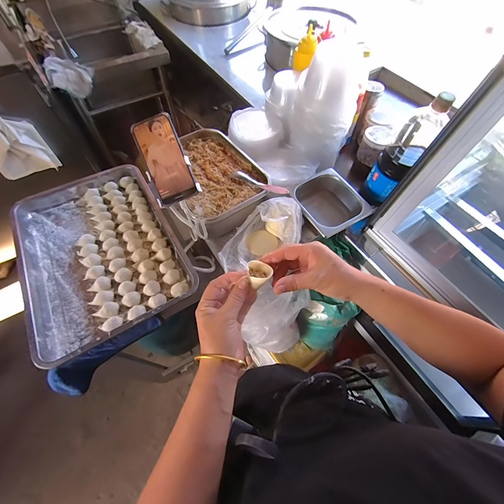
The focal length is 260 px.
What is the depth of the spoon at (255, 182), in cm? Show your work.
Edges: (231, 172), (288, 193)
Actual size across the line of sight ≈ 14.8 cm
Size in pixels = √((288 − 231)² + (193 − 172)²) = 61 px
Distance = focal length × actual size / size in pixels = 260 × 14.8 / 61 = 63.1 cm
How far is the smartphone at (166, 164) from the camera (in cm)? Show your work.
Edges: (148, 118), (182, 200)
Actual size across the line of sight ≈ 16.8 cm
Size in pixels = √((182 − 148)² + (200 − 118)²) = 89 px
Distance = focal length × actual size / size in pixels = 260 × 16.8 / 89 = 49.1 cm
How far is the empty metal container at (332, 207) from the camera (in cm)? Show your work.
Edges: (305, 217), (353, 188)
Actual size across the line of sight ≈ 14.8 cm
Size in pixels = √((353 − 305)² + (217 − 188)²) = 56 px
Distance = focal length × actual size / size in pixels = 260 × 14.8 / 56 = 68.7 cm
